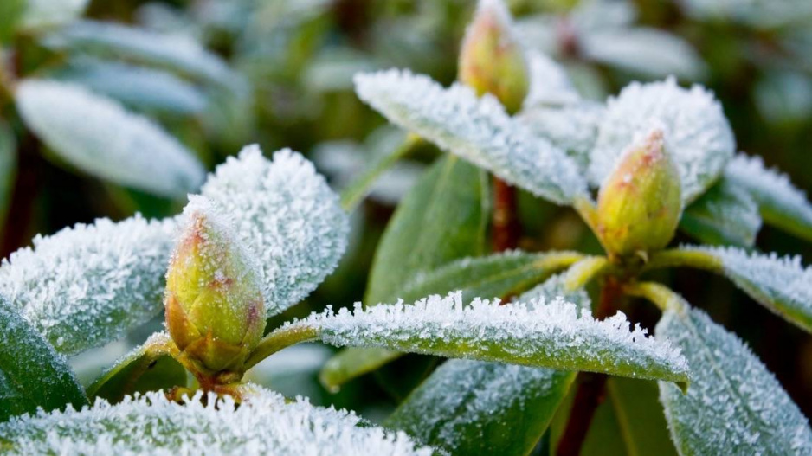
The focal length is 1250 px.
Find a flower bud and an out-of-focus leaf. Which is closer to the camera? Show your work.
Flower bud: pixel (212, 293), depth ≈ 22.9 cm
Out-of-focus leaf: pixel (108, 138), depth ≈ 39.3 cm
Compare the depths: 22.9 < 39.3
Answer: flower bud
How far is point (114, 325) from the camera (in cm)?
25.5
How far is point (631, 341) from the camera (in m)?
0.222
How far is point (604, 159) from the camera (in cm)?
31.6
